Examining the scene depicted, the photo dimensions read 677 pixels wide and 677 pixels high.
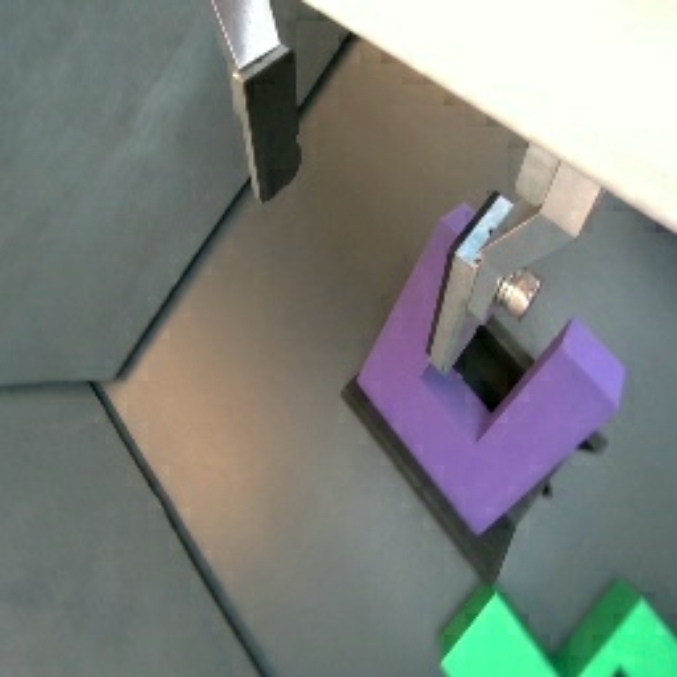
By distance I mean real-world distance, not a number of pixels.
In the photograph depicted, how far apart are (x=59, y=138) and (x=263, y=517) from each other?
0.24m

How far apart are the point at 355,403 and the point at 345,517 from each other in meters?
0.07

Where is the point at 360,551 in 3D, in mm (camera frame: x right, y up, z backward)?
(20, -110, -282)

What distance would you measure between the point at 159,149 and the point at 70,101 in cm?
5.9

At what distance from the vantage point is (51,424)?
0.31 meters

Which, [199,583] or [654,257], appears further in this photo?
[199,583]

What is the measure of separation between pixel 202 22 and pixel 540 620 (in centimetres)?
37.1

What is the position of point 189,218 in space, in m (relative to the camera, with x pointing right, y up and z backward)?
(-0.110, 0.069, -0.318)

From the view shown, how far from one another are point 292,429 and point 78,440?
0.546 ft

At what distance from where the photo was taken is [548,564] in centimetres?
25.5

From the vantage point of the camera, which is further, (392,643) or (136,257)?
(136,257)

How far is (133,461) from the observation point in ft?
1.05

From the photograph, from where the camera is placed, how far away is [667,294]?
0.26 meters

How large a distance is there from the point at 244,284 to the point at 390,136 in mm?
140

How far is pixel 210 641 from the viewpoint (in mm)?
280

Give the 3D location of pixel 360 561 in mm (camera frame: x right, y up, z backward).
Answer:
(20, -115, -281)

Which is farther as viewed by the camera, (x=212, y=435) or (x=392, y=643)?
(x=212, y=435)

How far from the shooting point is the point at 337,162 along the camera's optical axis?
317 mm

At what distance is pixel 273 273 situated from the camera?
12.54 inches

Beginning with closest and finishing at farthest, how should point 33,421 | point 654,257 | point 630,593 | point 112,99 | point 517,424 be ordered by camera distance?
point 517,424 < point 630,593 < point 654,257 < point 112,99 < point 33,421

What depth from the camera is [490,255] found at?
0.323 ft

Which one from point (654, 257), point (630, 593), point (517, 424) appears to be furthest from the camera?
point (654, 257)

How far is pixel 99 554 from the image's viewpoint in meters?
0.28
